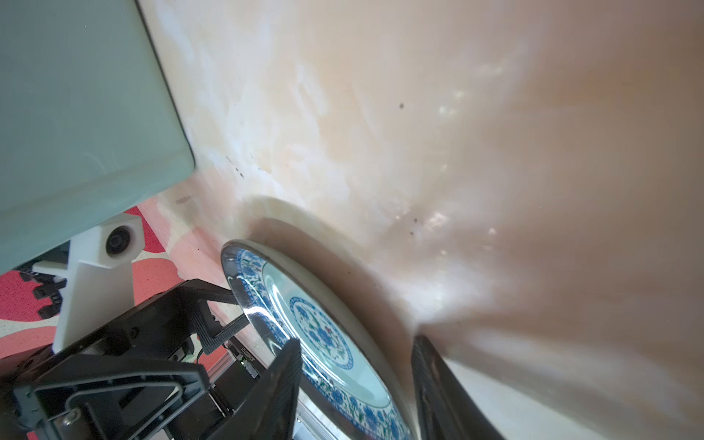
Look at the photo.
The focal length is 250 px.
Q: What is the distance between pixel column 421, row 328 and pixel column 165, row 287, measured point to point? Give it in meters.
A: 0.75 m
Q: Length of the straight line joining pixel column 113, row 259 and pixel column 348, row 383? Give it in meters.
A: 0.18 m
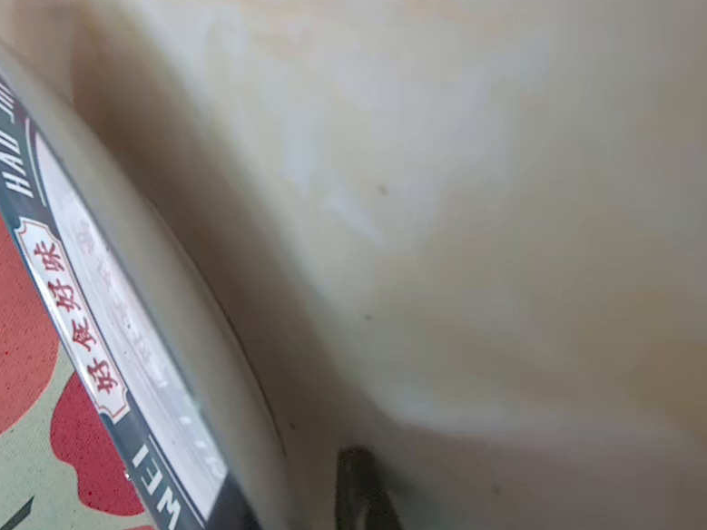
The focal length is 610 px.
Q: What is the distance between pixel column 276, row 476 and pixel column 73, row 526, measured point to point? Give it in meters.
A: 0.55 m
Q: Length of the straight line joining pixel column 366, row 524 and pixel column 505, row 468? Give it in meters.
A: 0.02 m
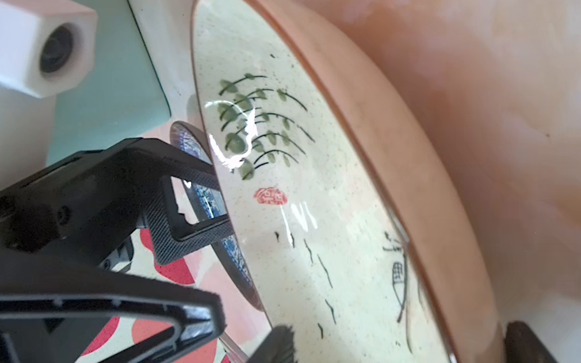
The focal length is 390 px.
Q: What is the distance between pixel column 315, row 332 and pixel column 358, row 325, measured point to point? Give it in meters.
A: 0.03 m
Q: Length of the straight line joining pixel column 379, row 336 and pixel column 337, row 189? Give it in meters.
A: 0.06 m
